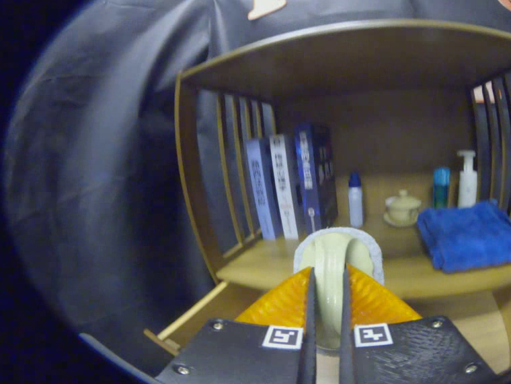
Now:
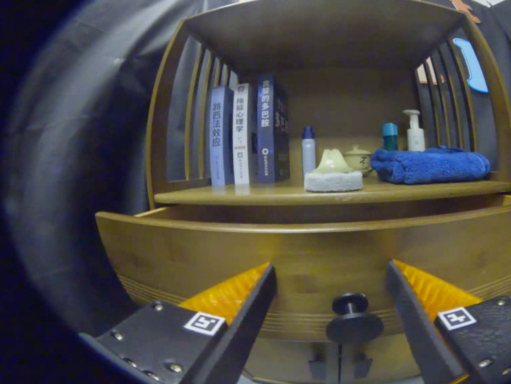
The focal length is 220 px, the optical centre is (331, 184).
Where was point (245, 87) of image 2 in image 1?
[280, 140]
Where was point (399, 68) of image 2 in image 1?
[453, 87]
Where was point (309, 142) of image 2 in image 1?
[356, 192]
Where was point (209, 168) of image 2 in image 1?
[259, 224]
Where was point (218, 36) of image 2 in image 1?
[234, 83]
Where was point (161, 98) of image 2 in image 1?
[190, 188]
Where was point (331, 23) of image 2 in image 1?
[368, 57]
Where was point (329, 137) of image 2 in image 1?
[378, 175]
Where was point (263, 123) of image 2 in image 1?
[306, 184]
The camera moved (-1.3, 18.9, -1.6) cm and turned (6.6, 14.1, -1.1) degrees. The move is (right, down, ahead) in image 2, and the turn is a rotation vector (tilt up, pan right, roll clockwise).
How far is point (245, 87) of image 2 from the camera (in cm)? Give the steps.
Match in image 1: (280, 140)
Lens distortion: too large to triangulate
Estimated depth ≈ 41.8 cm
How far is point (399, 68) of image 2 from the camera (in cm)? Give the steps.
Match in image 1: (453, 87)
Lens distortion: too large to triangulate
Estimated depth ≈ 56.9 cm
